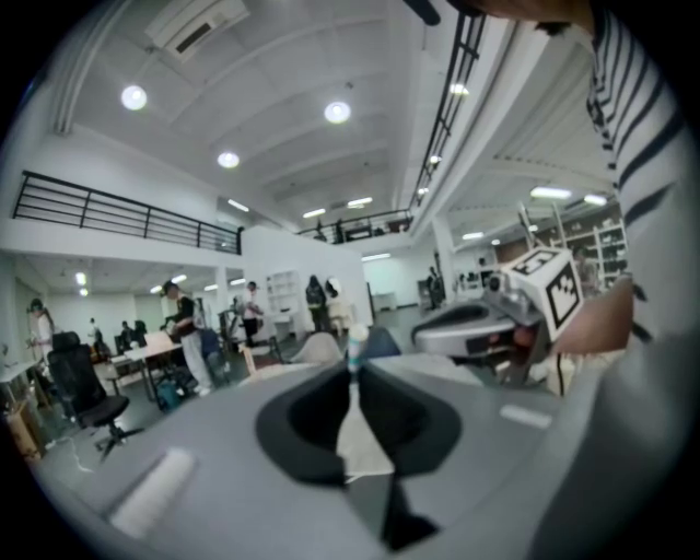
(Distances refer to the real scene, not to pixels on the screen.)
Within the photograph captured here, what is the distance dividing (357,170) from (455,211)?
14.935 feet

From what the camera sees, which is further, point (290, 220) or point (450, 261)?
point (290, 220)

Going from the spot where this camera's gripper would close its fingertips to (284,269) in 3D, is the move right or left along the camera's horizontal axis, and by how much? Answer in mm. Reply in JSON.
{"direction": "left", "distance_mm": 1929}

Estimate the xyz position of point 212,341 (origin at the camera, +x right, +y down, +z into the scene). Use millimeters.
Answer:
(-2733, 1204, 2570)

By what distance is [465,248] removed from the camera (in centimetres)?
264.7

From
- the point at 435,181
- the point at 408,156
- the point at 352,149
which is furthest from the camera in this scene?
the point at 352,149

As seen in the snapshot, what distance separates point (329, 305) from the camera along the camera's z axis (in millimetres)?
4138

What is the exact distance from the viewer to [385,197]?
8356 mm

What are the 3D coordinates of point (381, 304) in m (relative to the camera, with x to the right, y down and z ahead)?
(1.135, 0.906, 6.168)

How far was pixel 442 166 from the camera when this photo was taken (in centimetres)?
192.7

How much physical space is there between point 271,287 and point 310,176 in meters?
4.74

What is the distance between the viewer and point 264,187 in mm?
5979

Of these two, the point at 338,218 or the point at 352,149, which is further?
the point at 338,218

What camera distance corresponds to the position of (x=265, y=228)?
471.0cm

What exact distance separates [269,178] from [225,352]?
6292mm

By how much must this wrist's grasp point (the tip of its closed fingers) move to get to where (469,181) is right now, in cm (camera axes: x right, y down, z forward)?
(159.0, -140.6, 162.6)

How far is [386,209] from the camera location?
944.9cm

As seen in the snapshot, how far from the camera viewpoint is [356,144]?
4.75 meters

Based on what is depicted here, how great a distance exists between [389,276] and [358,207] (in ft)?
15.87

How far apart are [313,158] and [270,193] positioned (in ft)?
8.82

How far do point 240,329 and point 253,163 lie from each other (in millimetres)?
5470

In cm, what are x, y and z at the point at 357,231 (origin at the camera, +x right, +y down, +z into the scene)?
(21.5, -186.2, 600.5)

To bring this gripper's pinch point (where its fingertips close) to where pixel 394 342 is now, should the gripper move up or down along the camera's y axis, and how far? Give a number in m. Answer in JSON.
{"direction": "down", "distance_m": 0.421}

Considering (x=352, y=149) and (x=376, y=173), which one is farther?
(x=376, y=173)

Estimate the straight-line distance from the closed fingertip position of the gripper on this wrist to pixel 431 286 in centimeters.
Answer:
644.0

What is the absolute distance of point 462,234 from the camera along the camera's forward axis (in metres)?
4.58

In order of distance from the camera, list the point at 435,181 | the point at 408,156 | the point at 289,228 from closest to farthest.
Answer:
the point at 435,181 → the point at 408,156 → the point at 289,228
